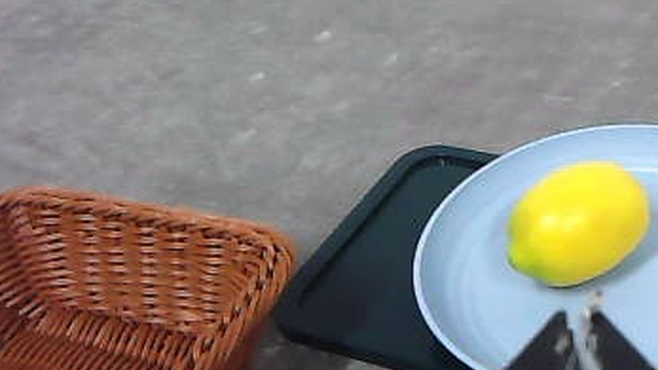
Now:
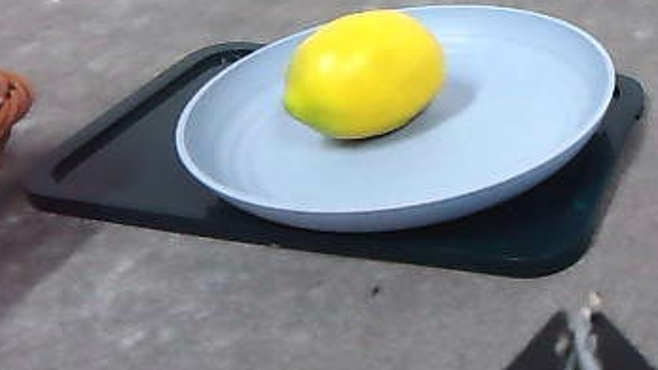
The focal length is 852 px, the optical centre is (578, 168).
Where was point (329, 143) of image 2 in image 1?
[541, 287]
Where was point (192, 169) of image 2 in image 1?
[434, 329]
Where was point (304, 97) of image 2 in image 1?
[528, 256]
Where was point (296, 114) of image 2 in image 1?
[518, 268]
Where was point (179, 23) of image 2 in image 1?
[377, 111]
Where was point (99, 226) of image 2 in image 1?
[346, 363]
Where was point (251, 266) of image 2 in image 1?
out of view
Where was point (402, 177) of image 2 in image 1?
hidden
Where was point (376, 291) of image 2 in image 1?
out of view
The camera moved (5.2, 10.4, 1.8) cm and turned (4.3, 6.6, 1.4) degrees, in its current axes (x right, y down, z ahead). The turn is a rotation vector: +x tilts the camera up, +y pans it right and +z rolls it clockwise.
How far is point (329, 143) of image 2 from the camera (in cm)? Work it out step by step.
Same point in image 1: (541, 287)
Lens distortion: small
With the camera's turn undone = (541, 287) rotated by (-4.3, -6.6, -1.4) degrees = (444, 357)
Parallax in y = 357 - 143 = 214 px
Pixels from centre = 357 - 168 = 189 px
Depth = (focal length · move down - pixels from centre · move ahead) / parallax = (852 · 10.4 - 189 · 1.8) / 214 = (8860.8 - 340.2) / 214 = 8520.6 / 214 = 39.8 cm
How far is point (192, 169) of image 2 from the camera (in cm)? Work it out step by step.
Same point in image 1: (434, 329)
Lens distortion: small
With the camera's turn undone = (434, 329) rotated by (-4.3, -6.6, -1.4) degrees = (332, 407)
Parallax in y = 407 - 169 = 238 px
Pixels from centre = 407 - 168 = 239 px
Depth = (focal length · move down - pixels from centre · move ahead) / parallax = (852 · 10.4 - 239 · 1.8) / 238 = (8860.8 - 430.2) / 238 = 8430.6 / 238 = 35.4 cm
